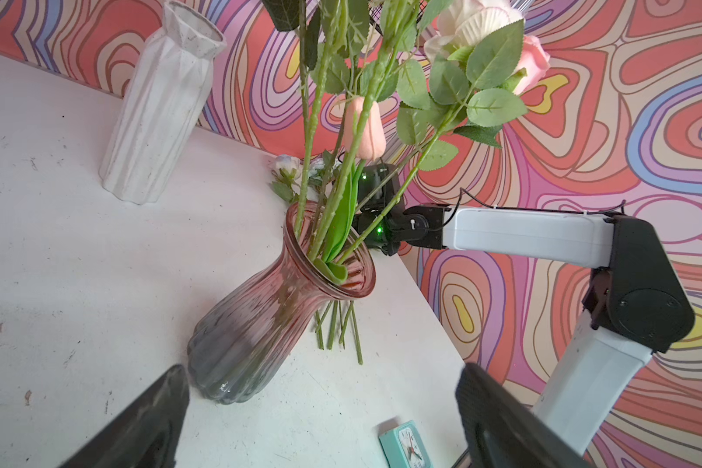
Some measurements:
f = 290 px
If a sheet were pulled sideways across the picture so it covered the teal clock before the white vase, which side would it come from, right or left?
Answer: right
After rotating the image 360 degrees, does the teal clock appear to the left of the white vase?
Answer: no
